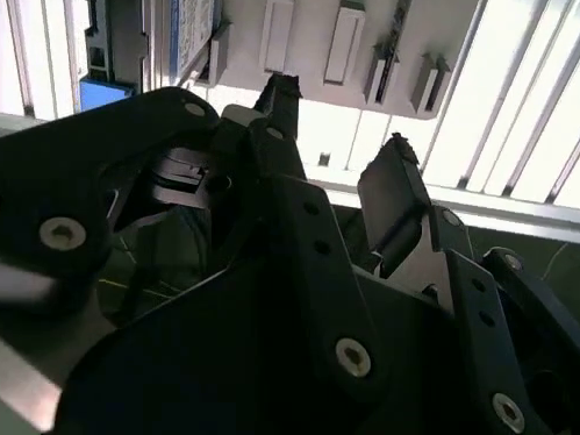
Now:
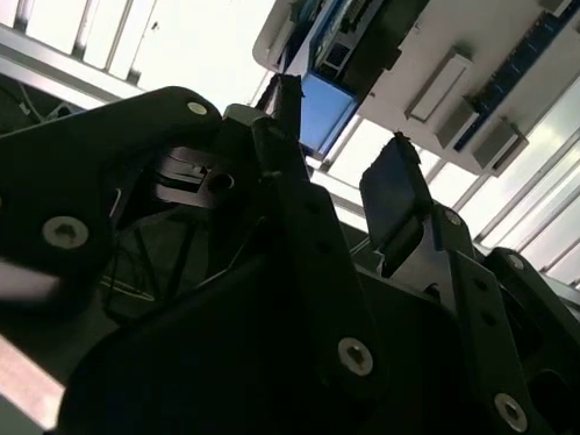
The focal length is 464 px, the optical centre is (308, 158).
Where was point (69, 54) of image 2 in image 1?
[23, 115]
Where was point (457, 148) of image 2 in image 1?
[378, 100]
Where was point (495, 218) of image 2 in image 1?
[473, 158]
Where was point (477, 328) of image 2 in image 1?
on the gripper
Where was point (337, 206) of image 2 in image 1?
hidden
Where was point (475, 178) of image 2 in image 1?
[431, 124]
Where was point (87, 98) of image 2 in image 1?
hidden
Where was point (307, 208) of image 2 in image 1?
on the gripper
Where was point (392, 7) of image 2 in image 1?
[114, 3]
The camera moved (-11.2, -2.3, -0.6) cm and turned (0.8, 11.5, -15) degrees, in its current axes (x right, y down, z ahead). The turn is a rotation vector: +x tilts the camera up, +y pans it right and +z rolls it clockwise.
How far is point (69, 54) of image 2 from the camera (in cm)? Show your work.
Same point in image 1: (23, 115)
Lens distortion: small
With the camera's turn undone = (23, 115) rotated by (-0.8, -11.5, 15) degrees = (-98, 18)
Shift in x = -98 - 69 = -167 px
Pixels from centre = -98 - 308 = -406 px
Depth = (focal length * move right - pixels from centre * move ahead) / shift = (464 * (-11.2) - (-406) * (-0.6)) / (-167) = (-5196.8 - 243.6) / (-167) = -5440.4 / (-167) = 32.6 cm
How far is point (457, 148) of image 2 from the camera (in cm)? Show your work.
Same point in image 1: (378, 100)
Lens distortion: small
With the camera's turn undone = (378, 100) rotated by (-0.8, -11.5, 15) degrees = (297, 115)
Shift in x = 297 - 457 = -160 px
Pixels from centre = 297 - 308 = -11 px
Depth = (focal length * move right - pixels from centre * move ahead) / shift = (464 * (-11.2) - (-11) * (-0.6)) / (-160) = (-5196.8 - 6.6) / (-160) = -5203.4 / (-160) = 32.5 cm
